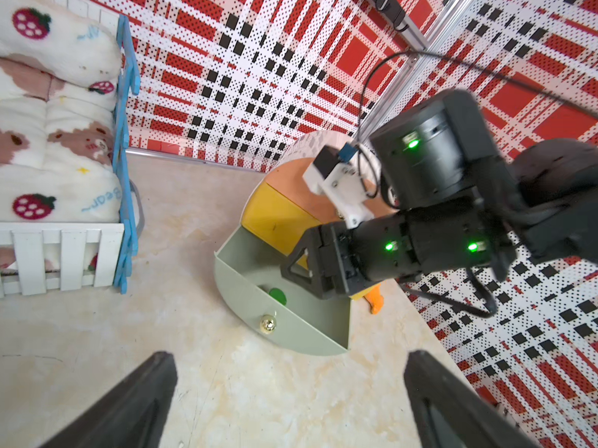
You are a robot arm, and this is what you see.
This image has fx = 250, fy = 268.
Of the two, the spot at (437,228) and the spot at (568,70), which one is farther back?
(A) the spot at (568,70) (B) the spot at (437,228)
A
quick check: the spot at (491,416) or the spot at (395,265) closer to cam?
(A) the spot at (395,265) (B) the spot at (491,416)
B
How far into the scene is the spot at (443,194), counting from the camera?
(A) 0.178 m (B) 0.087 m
A
